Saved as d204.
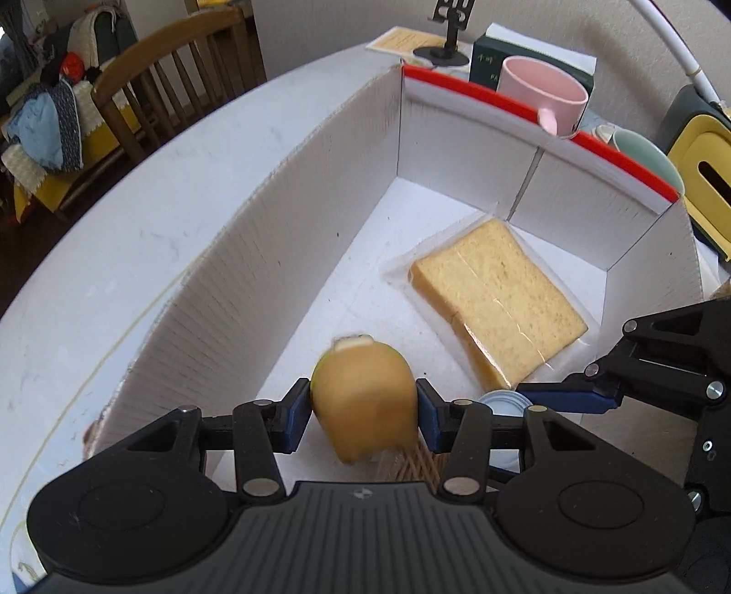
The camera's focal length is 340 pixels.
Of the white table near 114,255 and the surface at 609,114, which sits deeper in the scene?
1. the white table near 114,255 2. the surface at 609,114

2. the surface at 609,114

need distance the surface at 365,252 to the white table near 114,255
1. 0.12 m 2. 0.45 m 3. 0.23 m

3. 0.23 m

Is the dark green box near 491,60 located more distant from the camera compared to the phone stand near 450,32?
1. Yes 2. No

2. No

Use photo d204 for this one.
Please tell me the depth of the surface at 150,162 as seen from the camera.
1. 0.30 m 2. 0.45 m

1. 0.30 m

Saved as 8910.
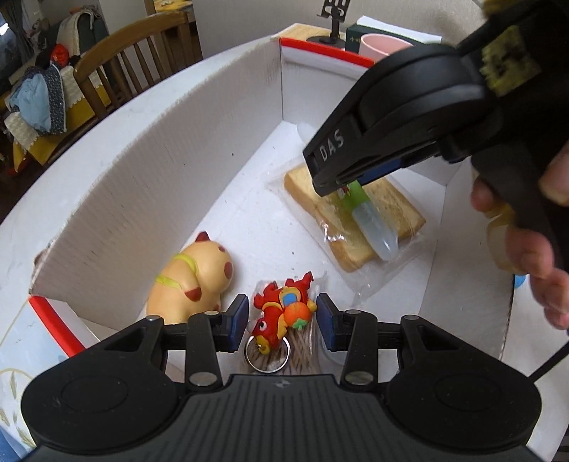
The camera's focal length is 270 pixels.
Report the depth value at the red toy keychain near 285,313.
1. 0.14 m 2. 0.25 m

1. 0.14 m

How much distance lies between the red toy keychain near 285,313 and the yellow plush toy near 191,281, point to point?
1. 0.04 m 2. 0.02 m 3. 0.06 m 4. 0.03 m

3. 0.06 m

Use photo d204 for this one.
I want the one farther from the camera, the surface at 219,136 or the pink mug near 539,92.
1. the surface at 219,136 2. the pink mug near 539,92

1. the surface at 219,136

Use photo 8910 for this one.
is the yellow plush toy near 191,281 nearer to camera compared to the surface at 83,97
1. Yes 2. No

1. Yes

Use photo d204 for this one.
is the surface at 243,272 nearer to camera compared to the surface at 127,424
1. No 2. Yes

1. No

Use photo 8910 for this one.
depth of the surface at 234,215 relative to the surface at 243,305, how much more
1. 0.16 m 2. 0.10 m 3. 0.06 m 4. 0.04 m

2. 0.10 m

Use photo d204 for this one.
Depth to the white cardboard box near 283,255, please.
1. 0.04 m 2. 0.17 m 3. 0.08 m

2. 0.17 m

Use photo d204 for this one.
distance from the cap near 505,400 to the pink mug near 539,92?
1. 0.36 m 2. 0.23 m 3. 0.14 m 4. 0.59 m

2. 0.23 m

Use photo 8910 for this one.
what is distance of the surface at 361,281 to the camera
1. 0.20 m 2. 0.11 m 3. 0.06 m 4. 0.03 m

1. 0.20 m

